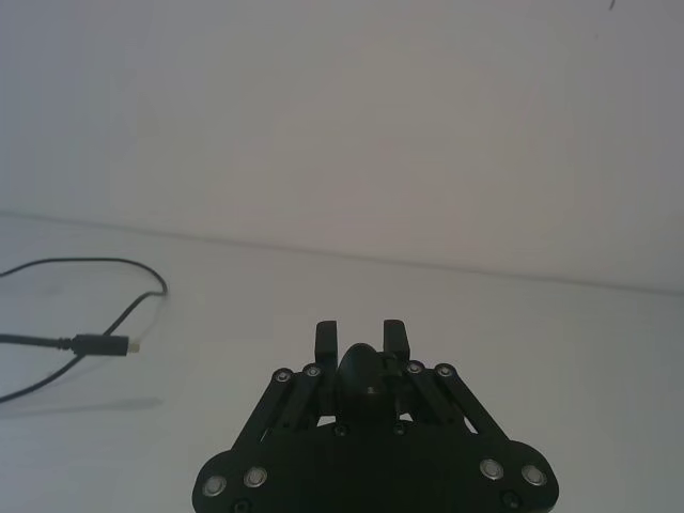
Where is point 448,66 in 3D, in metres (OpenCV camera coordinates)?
(0.122, -0.223, 0.490)

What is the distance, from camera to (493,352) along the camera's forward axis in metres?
0.44

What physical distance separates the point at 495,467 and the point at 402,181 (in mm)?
498

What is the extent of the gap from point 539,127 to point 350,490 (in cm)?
51.0

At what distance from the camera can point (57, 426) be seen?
33.5 centimetres

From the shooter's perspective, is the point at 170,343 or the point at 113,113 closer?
the point at 170,343

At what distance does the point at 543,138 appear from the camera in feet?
1.65

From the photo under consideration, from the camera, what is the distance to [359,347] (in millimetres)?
149

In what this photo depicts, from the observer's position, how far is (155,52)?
569 millimetres

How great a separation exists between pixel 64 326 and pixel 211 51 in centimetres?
38.3

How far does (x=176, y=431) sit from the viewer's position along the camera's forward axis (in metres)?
0.34

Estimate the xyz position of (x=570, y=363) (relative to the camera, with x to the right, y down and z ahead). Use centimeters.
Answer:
(23.1, 11.0, 42.6)

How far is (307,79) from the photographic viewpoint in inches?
21.12

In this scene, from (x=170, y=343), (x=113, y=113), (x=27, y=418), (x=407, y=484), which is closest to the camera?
(x=407, y=484)

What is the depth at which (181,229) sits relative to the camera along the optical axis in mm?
701

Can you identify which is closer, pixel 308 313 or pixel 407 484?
pixel 407 484

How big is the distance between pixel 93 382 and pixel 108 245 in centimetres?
31.5

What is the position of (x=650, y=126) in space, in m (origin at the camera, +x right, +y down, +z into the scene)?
(0.350, -0.149, 0.475)

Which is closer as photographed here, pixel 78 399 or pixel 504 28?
pixel 78 399

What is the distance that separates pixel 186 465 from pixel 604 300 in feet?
1.68

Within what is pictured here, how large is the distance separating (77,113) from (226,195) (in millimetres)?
260

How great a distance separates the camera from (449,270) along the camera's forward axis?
59.9cm

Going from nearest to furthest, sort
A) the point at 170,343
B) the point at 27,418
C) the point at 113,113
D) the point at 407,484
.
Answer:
the point at 407,484, the point at 27,418, the point at 170,343, the point at 113,113
